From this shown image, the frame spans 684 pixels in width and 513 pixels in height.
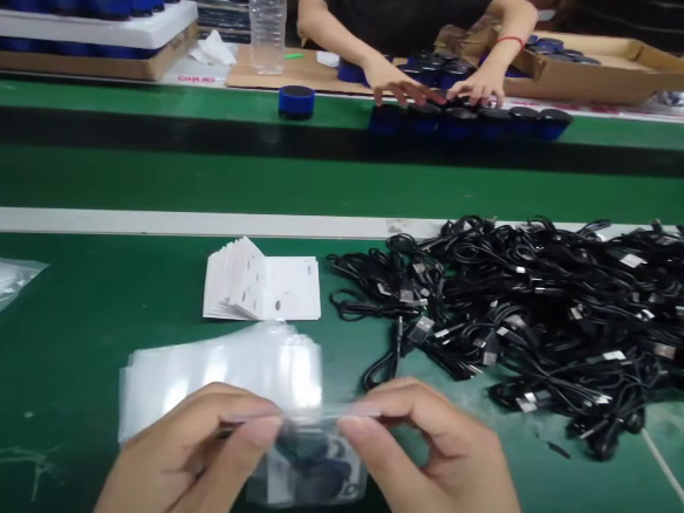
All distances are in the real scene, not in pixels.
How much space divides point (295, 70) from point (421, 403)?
0.797 meters

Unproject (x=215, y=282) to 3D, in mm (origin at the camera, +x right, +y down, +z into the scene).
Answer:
(-106, 27, 315)

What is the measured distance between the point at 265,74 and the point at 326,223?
504 mm

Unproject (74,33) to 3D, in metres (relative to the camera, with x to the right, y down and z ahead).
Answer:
(-0.430, -0.470, 0.518)

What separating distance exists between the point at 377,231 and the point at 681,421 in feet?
1.095

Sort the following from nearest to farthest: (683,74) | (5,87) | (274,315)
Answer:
1. (274,315)
2. (5,87)
3. (683,74)

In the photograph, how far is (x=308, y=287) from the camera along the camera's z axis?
35.6 cm

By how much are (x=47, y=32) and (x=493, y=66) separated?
76.8 centimetres

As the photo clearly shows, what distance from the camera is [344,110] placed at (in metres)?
0.598

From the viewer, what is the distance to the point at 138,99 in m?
0.602

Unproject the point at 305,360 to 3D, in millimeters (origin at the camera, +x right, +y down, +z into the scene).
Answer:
(-29, 105, 308)

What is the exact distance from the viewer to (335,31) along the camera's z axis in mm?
571

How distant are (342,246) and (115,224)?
0.246m

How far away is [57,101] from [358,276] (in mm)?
654

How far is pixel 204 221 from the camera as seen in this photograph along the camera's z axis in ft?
1.332

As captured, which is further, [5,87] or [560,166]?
[560,166]

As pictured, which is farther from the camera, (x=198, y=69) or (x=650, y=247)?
(x=198, y=69)

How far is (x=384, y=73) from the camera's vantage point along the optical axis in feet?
1.738

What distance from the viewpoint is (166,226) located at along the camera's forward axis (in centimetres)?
39.3

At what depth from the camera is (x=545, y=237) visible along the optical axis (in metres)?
0.383

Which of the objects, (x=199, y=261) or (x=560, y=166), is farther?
(x=560, y=166)

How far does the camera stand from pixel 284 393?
11.81 inches

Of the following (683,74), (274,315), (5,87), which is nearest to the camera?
(274,315)
